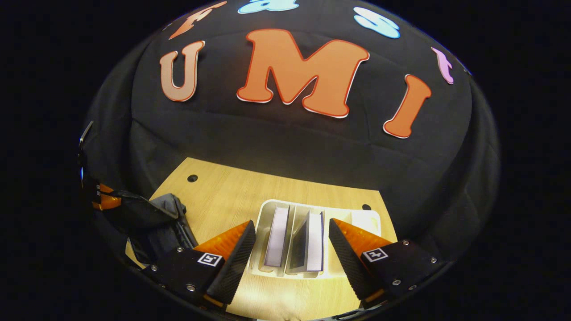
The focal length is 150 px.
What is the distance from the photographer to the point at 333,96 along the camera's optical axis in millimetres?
386

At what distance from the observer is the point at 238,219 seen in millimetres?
466

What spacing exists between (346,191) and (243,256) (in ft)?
2.17

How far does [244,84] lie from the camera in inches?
15.08

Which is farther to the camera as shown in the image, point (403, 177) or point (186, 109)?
point (403, 177)

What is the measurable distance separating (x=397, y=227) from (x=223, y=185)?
145.4 centimetres

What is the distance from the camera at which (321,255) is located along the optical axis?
0.19m

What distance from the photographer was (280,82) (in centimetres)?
37.0

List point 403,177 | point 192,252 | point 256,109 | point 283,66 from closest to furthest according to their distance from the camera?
point 192,252 → point 283,66 → point 256,109 → point 403,177

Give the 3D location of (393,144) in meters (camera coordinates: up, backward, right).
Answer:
(0.095, -0.475, 0.450)

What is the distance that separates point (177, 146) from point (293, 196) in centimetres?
69.2

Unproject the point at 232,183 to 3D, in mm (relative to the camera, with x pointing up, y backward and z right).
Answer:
(-101, -605, -243)

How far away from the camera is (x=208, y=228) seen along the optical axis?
405 millimetres

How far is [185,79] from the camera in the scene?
0.35m

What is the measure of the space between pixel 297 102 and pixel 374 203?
2.062ft

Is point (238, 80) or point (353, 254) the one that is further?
point (238, 80)

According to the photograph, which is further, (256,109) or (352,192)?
(352,192)

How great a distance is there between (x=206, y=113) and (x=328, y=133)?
48.7 centimetres

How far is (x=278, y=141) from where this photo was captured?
1.810 ft

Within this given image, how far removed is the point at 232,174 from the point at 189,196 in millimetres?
243

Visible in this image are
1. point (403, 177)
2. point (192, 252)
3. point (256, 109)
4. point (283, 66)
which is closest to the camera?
point (192, 252)

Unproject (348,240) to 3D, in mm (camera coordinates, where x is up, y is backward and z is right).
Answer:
(-74, -96, 52)

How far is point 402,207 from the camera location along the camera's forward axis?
2.572 feet
